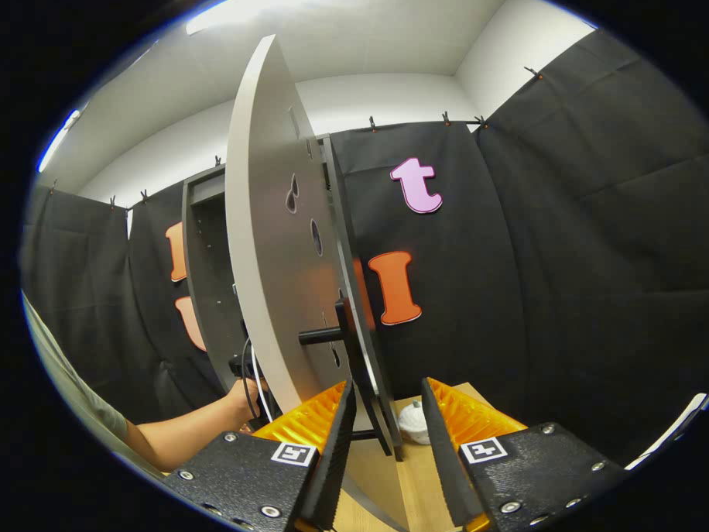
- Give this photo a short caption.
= Gripper facing an open cabinet door
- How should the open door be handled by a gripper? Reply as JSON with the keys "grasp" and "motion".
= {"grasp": "hold the black bar handle firmly", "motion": "swing slowly along the hinge arc, keeping clear of the person's arm"}
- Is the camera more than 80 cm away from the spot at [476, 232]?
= Yes
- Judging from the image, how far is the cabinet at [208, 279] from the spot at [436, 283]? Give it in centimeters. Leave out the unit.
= 88.3
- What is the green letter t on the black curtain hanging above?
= The letter t is pink or light purple rather than green, and it is above an orange letter shape.
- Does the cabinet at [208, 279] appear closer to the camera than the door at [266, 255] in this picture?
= No
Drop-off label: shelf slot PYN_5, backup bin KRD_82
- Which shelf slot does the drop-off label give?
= The label gives shelf slot PYN_5.
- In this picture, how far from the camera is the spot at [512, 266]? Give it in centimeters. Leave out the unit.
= 104.3
